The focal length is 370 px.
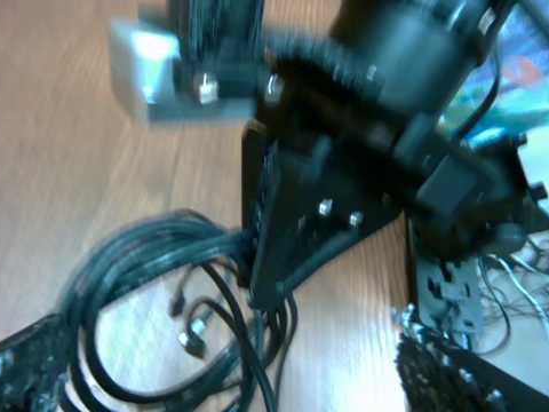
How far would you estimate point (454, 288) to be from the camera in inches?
15.93

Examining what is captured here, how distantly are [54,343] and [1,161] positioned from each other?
441 mm

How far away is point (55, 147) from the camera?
0.436 meters

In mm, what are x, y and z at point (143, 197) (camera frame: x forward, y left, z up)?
(427, 155, 10)

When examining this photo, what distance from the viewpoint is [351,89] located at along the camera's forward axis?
0.120 m

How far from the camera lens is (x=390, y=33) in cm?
12.6

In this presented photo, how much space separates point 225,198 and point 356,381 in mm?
241

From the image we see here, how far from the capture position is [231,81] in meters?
0.105

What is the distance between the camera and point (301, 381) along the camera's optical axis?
371 millimetres

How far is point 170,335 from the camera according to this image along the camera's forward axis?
0.367 m

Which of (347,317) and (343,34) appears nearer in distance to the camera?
(343,34)

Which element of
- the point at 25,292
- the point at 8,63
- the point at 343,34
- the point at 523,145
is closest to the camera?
the point at 343,34

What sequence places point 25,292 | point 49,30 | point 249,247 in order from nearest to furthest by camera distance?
point 249,247, point 25,292, point 49,30

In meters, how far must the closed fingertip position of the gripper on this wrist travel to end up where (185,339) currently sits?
0.302

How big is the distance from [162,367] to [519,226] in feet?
1.093

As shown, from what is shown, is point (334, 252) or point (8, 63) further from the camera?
point (8, 63)

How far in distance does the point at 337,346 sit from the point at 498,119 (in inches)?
35.37

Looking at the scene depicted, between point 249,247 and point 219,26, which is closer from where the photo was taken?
point 219,26

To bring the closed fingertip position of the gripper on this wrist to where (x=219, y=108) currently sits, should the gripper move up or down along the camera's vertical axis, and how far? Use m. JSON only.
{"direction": "up", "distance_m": 0.063}

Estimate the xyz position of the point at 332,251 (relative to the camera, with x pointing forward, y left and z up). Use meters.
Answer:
(0.170, -0.025, -0.020)

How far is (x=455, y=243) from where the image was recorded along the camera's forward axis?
0.365m

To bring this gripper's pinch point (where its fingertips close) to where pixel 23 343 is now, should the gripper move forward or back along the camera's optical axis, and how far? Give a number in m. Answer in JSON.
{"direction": "back", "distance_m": 0.023}

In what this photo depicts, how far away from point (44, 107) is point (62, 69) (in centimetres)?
6.9

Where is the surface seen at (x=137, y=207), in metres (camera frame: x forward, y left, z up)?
(0.421, 0.160, -0.002)

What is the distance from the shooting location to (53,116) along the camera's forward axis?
1.494 feet

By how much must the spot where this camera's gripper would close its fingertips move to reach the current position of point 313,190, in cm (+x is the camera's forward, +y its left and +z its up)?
(4.2, -2.4, 3.9)

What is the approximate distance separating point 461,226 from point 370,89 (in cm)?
25.5
